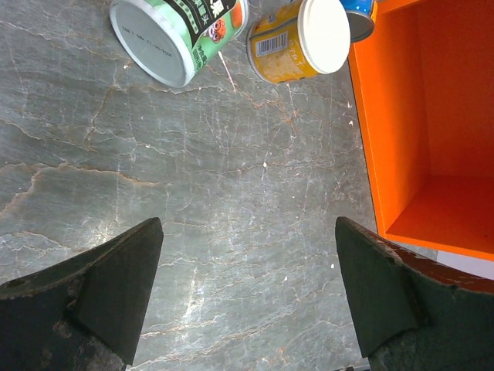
After a horizontal flip of the image, would the green can @ (170, 36) sit on the left side of the yellow white-lidded can @ (297, 42)? Return JSON.
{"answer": "no"}
If a spotlight sweeping sideways lit the slim blue-and-yellow can @ (356, 11) first and then the green can @ (170, 36), which way was it moving, right or left? Return JSON.
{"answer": "left"}
Relative to the slim blue-and-yellow can @ (356, 11), does the green can @ (170, 36) belong to the background or the foreground of the shot? Return JSON.
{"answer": "the foreground"}
If I tell someone to run a cable straight from the camera to one object, which needs more cable, the green can @ (170, 36) or the slim blue-and-yellow can @ (356, 11)? Return JSON.
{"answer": "the slim blue-and-yellow can"}
